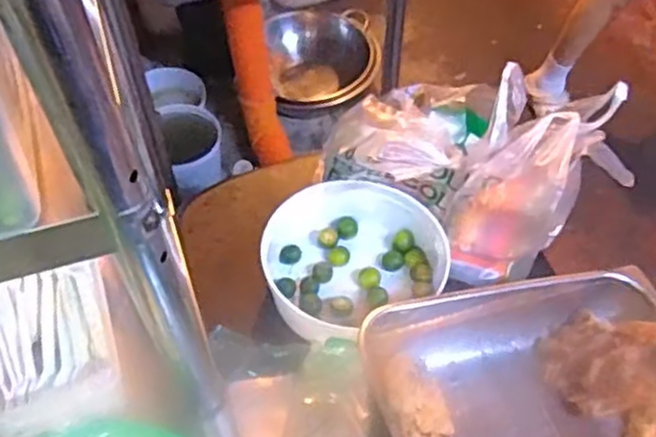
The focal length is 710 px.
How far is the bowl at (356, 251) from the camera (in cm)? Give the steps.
Edges: (259, 258), (451, 258)
Real size ≈ 22.5 cm
Size in the image = 451 - 259 = 192 px
Distance = focal length * real size / size in the image = 710 * 22.5 / 192 = 83.2 cm
